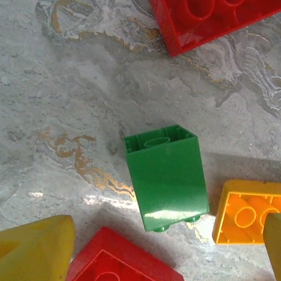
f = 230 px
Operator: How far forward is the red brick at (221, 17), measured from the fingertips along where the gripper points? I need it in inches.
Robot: 1.9
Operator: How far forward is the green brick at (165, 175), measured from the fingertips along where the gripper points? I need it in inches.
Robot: 0.5
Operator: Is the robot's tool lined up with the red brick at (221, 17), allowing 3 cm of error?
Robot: no
